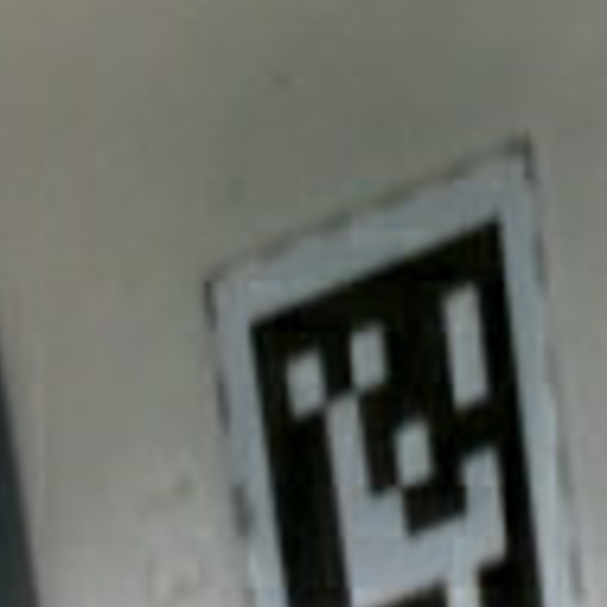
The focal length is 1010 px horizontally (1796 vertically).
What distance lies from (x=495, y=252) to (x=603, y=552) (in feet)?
0.055

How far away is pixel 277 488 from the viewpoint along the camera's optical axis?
8.1 cm

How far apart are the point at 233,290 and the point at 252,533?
0.037ft

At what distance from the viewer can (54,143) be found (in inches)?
3.08

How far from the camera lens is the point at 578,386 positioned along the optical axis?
7.9 cm

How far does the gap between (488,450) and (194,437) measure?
0.023 m

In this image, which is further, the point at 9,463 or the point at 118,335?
the point at 9,463

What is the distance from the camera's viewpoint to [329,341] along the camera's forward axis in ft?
0.261

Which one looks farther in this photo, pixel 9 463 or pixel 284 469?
pixel 9 463

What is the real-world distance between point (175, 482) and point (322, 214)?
17 mm

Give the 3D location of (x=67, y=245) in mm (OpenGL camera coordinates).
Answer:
(-18, 3, -79)

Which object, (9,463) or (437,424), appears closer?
(437,424)

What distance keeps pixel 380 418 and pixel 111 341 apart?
2.1 centimetres

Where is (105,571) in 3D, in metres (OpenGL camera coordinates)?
(-0.016, -0.012, -0.082)

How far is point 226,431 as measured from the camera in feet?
0.265

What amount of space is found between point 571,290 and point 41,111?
4.2cm

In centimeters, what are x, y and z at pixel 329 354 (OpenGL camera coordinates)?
(0.2, -0.2, -8.0)

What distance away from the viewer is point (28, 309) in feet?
0.263

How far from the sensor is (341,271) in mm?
79

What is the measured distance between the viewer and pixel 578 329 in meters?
0.079

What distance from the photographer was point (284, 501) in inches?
3.20
